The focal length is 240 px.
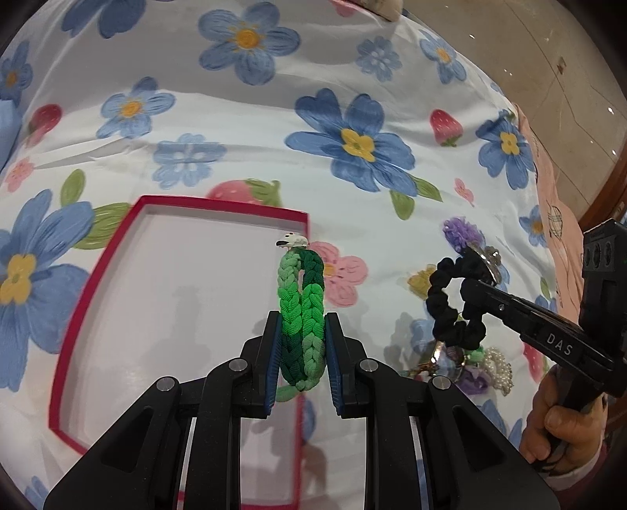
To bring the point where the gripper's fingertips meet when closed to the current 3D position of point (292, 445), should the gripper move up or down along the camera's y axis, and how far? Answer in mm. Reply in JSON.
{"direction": "down", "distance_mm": 110}

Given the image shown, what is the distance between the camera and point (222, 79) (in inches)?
12.43

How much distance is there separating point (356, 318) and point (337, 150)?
0.997 feet

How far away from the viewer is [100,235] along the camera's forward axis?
0.692 feet

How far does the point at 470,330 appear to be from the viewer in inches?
5.89

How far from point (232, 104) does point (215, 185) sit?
17.9 centimetres

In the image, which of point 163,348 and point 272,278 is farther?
point 272,278

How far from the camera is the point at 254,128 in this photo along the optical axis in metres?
0.360

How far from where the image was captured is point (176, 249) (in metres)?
0.238

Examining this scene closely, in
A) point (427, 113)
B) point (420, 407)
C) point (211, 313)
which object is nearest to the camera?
point (420, 407)

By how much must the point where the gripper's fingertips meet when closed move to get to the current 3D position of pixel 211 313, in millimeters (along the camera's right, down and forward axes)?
(-83, 16, 77)

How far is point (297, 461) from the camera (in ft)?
0.405

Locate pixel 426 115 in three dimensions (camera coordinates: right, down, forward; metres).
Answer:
(0.307, -0.352, 0.463)

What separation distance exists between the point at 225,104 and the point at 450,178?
52.8 centimetres

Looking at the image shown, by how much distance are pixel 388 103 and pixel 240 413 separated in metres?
0.578

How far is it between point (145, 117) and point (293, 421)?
457mm

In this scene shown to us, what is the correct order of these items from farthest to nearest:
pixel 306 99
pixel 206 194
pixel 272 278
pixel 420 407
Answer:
1. pixel 306 99
2. pixel 206 194
3. pixel 272 278
4. pixel 420 407

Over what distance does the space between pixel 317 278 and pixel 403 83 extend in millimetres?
534

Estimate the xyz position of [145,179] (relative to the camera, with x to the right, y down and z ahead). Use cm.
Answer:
(-22.3, -11.3, 28.0)

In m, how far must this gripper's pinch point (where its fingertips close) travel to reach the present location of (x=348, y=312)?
0.119

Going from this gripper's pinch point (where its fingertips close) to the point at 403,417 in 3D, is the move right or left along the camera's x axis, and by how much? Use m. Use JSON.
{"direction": "right", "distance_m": 0.029}

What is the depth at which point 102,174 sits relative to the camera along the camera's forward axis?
25.0 cm

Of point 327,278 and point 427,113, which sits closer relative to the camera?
point 327,278

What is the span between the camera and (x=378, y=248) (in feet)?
0.980

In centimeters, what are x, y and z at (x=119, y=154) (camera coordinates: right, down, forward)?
(-28.2, -16.0, 26.8)

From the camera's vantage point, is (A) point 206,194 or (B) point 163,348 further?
(A) point 206,194

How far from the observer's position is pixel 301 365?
110 mm
